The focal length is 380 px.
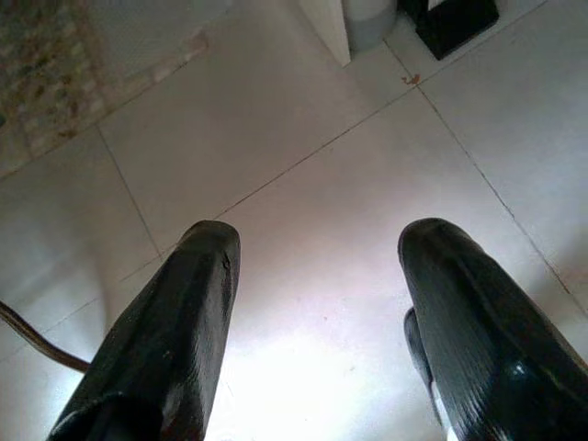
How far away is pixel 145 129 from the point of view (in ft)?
2.563

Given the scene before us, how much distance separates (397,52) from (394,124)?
13.0 centimetres

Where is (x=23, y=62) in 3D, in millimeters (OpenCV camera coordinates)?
(-634, -359, 863)

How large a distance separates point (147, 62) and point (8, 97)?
1.196 feet

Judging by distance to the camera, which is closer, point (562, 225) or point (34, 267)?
point (562, 225)

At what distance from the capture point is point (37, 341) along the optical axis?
67.0cm

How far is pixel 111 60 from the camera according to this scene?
80.9cm

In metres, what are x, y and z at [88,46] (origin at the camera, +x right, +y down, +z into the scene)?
(-0.462, -0.380, 0.824)

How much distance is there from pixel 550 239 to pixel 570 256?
36mm

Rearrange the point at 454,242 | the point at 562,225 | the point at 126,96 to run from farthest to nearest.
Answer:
1. the point at 126,96
2. the point at 562,225
3. the point at 454,242

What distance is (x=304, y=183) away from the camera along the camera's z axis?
0.671 metres

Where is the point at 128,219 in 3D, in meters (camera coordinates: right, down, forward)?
(-0.350, 0.002, 0.772)

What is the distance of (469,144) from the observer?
61.4 cm

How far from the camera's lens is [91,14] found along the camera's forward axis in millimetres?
828

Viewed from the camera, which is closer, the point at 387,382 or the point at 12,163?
the point at 387,382

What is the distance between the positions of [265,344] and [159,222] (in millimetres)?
319

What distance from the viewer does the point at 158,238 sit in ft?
2.430

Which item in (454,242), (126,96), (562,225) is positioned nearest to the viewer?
(454,242)

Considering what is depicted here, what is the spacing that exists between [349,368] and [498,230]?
0.330m

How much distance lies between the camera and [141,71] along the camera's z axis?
0.792 meters

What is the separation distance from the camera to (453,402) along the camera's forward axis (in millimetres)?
74

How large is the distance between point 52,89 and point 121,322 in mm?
983

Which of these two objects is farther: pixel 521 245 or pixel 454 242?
pixel 521 245
